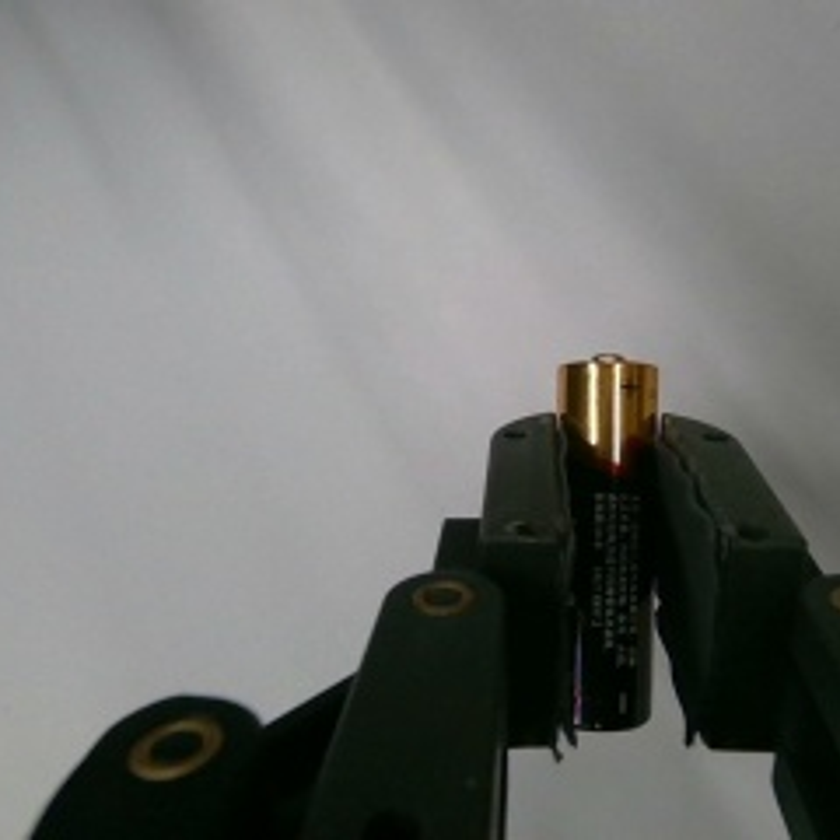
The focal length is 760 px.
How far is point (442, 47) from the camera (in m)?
0.180
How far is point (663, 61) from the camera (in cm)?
16.5
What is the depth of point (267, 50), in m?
0.192
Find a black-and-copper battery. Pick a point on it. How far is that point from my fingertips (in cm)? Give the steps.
Where the fingertips would meet: at (591, 464), depth ≈ 11.2 cm
Black-and-copper battery: at (607, 386), depth ≈ 9.1 cm
Forward = object depth - fingertip depth = 9.1 - 11.2 = -2.1 cm
Right of the fingertips ≈ 0.0 cm
Down from the fingertips ≈ -1.0 cm
Distance = √(forward² + right² + down²) = √((-2.1)² + 0.0² + (-1.0)²) = 2.3 cm
